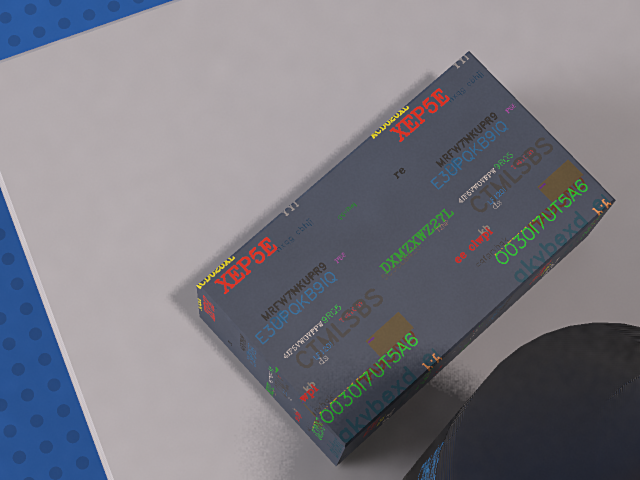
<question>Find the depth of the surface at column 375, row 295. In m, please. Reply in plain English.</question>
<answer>I'd say 0.535 meters.</answer>
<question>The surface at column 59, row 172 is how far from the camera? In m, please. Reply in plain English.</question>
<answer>Approximately 0.591 meters.</answer>
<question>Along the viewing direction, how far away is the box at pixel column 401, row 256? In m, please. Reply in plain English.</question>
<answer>0.539 meters.</answer>
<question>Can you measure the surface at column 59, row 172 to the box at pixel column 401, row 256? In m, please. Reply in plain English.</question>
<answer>About 0.136 meters.</answer>
